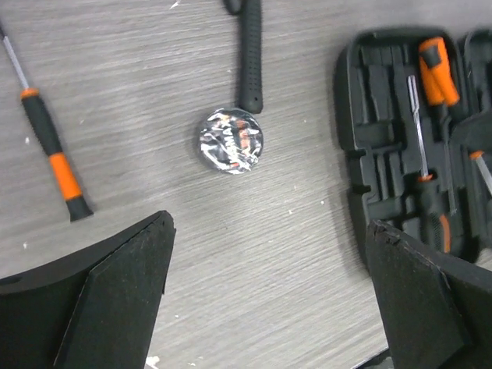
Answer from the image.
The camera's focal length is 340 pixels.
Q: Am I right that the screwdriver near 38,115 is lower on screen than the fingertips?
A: No.
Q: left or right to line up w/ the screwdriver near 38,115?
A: Left.
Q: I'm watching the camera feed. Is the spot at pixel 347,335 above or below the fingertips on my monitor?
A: Below.
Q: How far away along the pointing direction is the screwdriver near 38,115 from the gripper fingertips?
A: 9.9 centimetres.
